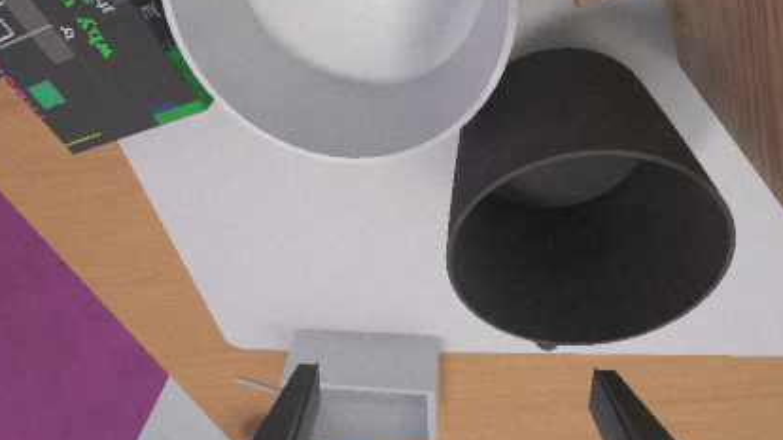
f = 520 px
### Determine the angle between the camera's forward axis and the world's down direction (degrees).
about 42°

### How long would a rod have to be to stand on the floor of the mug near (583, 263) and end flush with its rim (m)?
about 0.08 m

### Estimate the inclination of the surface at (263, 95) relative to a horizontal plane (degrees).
about 84°

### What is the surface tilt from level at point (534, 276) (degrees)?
about 87°

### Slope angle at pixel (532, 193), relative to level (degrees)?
about 0°

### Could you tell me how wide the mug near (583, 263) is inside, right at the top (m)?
about 0.09 m

